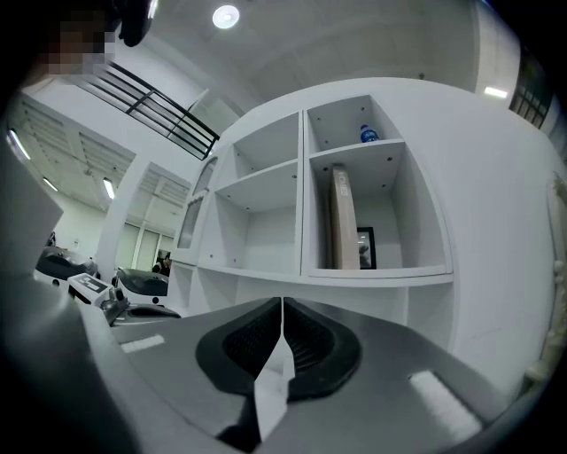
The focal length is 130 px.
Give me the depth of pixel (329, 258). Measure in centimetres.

Pixel (329, 258) sits about 39.9cm away.

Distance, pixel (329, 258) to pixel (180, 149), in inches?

Around 90.8in.

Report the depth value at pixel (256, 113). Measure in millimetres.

1551mm or so.

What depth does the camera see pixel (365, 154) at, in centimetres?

Approximately 30.6cm.

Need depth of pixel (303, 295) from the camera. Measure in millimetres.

I'd estimate 477mm.

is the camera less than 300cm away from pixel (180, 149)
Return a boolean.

true

